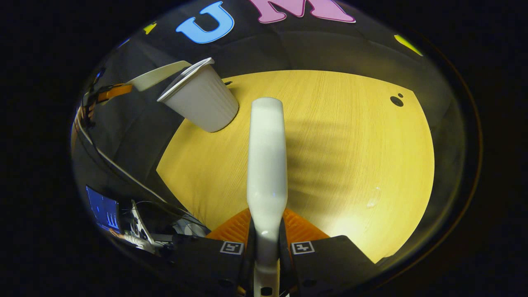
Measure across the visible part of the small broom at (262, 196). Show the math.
True span: about 3.2 cm
Edge pixels: (246, 197), (287, 196)
Span in the image = sqrt((287 - 246)^2 + (197 - 196)^2) = 41 px
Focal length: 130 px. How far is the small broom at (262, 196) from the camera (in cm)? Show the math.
Depth = focal length * true span / span in the image = 130 * 3.2 / 41 = 10.1 cm
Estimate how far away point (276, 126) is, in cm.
11.5
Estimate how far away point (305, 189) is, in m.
0.263
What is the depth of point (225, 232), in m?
0.084
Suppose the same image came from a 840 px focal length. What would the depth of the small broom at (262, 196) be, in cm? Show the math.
Depth = focal length * true span / span in the image = 840 * 3.2 / 41 = 65.6 cm
